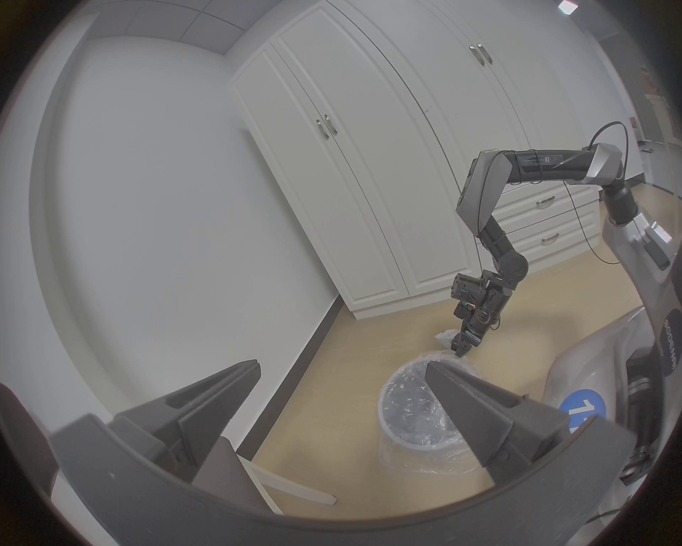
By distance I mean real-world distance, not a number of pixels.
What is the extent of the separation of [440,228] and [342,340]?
2.716 ft

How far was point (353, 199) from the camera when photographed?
33.38 inches

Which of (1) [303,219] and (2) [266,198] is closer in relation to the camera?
(1) [303,219]

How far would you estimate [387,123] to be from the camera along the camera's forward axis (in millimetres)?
637

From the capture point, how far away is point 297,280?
114.4 centimetres

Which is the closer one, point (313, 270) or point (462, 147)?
point (462, 147)

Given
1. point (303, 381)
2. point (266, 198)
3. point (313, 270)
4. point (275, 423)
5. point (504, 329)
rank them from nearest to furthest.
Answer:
point (504, 329) < point (275, 423) < point (303, 381) < point (266, 198) < point (313, 270)

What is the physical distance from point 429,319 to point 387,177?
2.357 feet

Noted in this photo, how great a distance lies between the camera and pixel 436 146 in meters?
0.619

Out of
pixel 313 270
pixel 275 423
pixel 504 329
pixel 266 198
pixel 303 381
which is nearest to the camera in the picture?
pixel 504 329

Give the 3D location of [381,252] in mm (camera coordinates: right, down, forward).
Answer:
(207, -111, 925)

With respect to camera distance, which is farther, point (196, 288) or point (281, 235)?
point (281, 235)

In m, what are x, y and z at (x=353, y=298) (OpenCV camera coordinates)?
(0.081, 0.153, 1.126)

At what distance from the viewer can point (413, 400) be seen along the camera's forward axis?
40.4 centimetres

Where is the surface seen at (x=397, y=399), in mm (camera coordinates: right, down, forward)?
(144, 318, 400)

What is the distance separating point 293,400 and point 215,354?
1.456 ft

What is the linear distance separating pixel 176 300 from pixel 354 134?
1.003 metres

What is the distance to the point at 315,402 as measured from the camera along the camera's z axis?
73.4 cm

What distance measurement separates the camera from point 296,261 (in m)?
1.188

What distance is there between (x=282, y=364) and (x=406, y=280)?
2.565 feet

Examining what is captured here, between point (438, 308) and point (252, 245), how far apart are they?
105.2cm

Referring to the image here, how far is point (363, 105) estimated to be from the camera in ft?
2.051

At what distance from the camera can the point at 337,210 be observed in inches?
35.49
